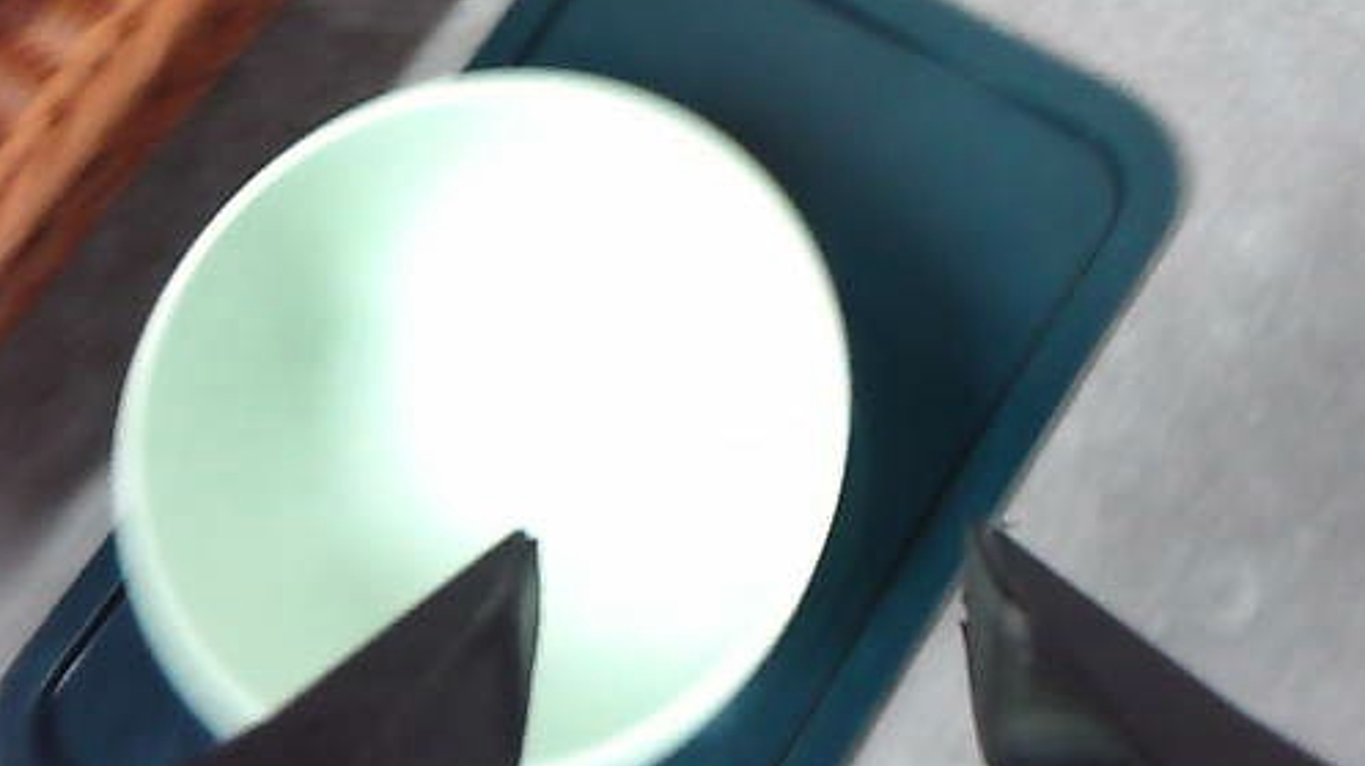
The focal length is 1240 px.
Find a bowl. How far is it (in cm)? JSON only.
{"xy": [512, 300], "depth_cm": 26.9}
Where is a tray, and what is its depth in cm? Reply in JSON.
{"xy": [981, 190], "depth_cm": 28.5}
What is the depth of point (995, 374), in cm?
27.2
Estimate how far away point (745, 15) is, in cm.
30.6
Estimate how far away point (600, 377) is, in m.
0.271
